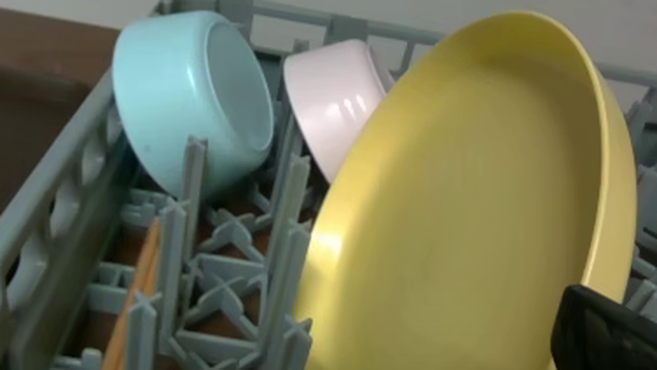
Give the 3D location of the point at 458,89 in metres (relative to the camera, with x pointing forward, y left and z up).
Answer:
(0.254, -0.056, 0.042)

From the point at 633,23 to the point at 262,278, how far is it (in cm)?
49.5

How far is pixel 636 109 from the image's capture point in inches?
20.01

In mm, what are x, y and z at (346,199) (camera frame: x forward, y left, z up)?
(300, -9, -7)

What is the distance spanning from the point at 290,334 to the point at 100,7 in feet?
1.61

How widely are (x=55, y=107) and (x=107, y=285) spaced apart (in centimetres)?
20.0

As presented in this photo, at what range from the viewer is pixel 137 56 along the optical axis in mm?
289

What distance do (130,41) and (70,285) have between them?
132 mm

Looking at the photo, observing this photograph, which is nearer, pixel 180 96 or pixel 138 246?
pixel 180 96

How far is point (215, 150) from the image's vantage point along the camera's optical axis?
0.983 ft

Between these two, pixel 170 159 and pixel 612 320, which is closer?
pixel 612 320

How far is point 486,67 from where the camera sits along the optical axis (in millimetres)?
237

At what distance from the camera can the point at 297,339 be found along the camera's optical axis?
197 mm

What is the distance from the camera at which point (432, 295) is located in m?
0.23

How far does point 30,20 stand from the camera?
54.8 cm

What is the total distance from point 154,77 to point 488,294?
19.0 cm

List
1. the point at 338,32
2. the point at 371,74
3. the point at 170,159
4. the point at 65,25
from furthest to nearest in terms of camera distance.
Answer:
the point at 65,25 → the point at 338,32 → the point at 371,74 → the point at 170,159

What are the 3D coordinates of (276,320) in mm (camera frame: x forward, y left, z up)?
(271, 25, -63)

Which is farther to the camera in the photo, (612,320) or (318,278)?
(318,278)

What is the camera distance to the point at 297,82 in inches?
12.73

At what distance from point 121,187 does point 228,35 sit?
111 millimetres

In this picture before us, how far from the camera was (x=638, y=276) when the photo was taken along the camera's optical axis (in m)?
0.42

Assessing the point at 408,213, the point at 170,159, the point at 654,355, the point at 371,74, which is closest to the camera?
the point at 654,355
